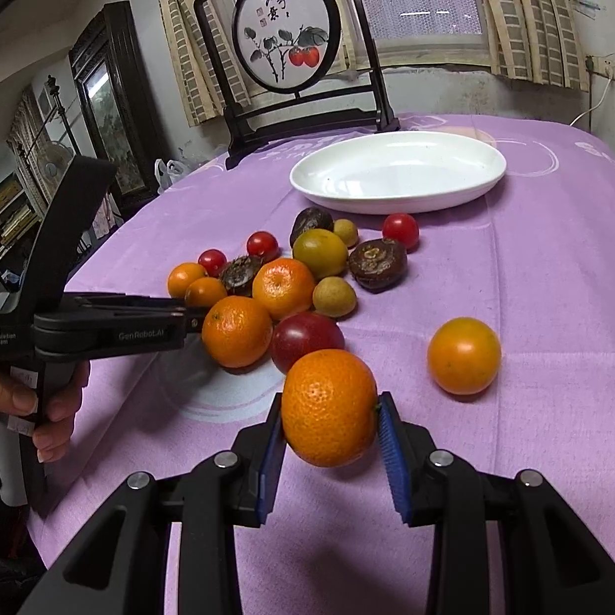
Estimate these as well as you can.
Q1. If this photo were printed on thin paper and held up to a light, would the pebbled orange seen at column 236, row 331 look to the right or left of the mandarin seen at column 329, row 407 when seen from the back?
A1. Right

Q2. Would a robot be mistaken if it reported that the pebbled orange seen at column 236, row 331 appears left of the mandarin seen at column 329, row 407 in the camera image?
A2. No

